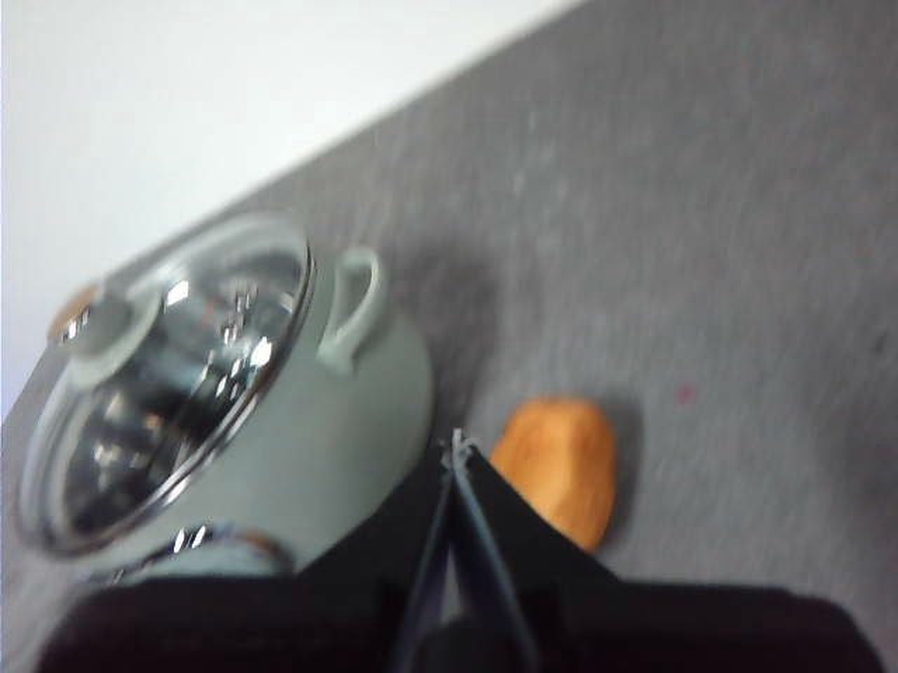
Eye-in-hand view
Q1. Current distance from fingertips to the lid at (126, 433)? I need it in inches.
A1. 14.4 in.

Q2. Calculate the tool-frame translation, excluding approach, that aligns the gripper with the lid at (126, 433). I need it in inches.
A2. 8.7 in left, then 5.6 in down.

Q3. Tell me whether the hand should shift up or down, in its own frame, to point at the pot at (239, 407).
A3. Down.

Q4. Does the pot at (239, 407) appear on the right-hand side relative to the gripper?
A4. No.

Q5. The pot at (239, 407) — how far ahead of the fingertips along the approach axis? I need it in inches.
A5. 6.1 in.

